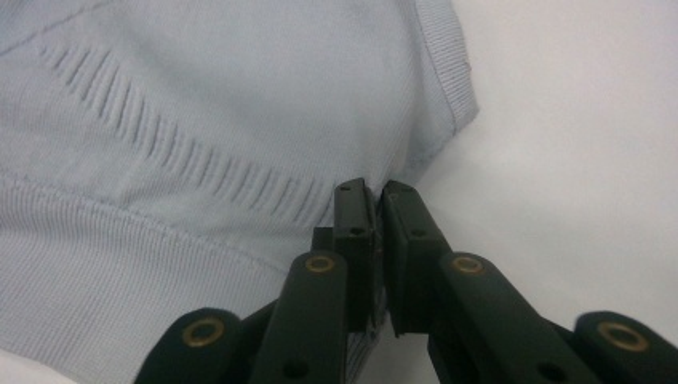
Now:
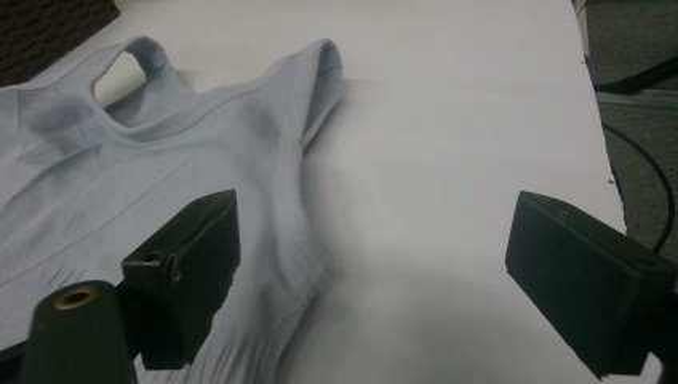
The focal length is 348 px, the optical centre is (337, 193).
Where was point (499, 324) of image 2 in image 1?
[572, 212]
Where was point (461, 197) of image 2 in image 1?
[546, 59]
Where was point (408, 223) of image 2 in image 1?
[476, 79]
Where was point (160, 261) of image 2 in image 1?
on the gripper
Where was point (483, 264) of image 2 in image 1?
[563, 143]
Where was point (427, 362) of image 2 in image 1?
[481, 242]
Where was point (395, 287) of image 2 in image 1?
[452, 153]
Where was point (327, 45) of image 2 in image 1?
out of view
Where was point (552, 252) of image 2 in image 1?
on the gripper
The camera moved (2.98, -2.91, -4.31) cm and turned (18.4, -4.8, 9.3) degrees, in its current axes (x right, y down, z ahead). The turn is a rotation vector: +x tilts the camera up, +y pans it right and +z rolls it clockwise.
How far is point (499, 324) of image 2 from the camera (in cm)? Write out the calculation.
In image 1: (572, 212)
Lens distortion: small
Without the rotation = (572, 212) rotated by (-18.4, 4.8, -9.3) degrees = (642, 288)
Shift in x = 642 - 499 = 143 px
Pixels from centre = 642 - 337 = 305 px
Depth = (focal length * move right - pixels from centre * move ahead) / shift = (348 * 2.98 - 305 * (-4.31)) / 143 = (1037.04 - (-1314.55)) / 143 = 2351.59 / 143 = 16.4 cm
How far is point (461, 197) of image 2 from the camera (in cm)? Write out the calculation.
In image 1: (546, 59)
Lens distortion: small
Without the rotation = (546, 59) rotated by (-18.4, 4.8, -9.3) degrees = (553, 140)
Shift in x = 553 - 461 = 92 px
Pixels from centre = 553 - 337 = 216 px
Depth = (focal length * move right - pixels from centre * move ahead) / shift = (348 * 2.98 - 216 * (-4.31)) / 92 = (1037.04 - (-930.96)) / 92 = 1968 / 92 = 21.4 cm
